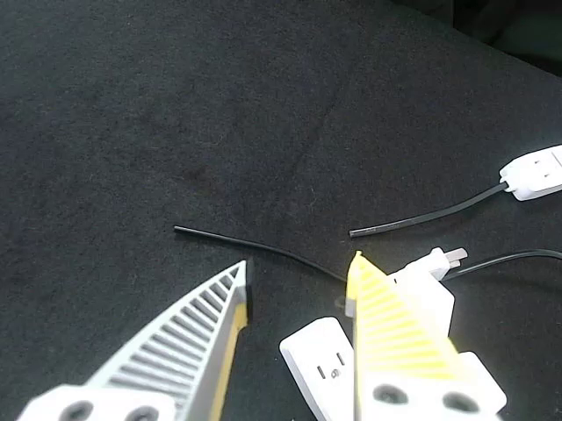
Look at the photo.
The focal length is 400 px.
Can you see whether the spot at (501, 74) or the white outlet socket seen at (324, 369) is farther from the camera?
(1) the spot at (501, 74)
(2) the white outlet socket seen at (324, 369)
1
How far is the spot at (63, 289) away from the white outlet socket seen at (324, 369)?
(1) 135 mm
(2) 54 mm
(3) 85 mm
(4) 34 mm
1
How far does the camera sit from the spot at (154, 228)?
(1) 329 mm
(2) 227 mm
2
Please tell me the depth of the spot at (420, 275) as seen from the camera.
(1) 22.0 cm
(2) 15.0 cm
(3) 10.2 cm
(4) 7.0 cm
1
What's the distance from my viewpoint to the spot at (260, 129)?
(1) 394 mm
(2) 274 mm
2
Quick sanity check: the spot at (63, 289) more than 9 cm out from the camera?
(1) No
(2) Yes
2
